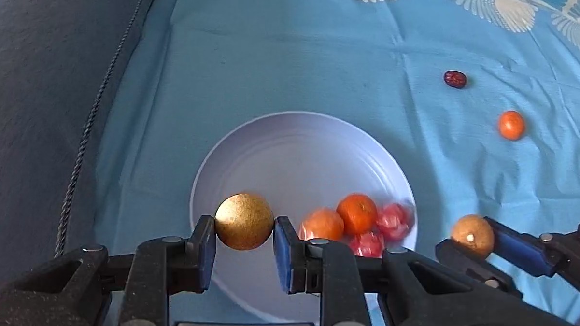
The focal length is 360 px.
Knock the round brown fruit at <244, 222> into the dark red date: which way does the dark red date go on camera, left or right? right
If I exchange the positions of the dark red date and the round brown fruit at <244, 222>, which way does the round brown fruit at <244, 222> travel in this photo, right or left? right
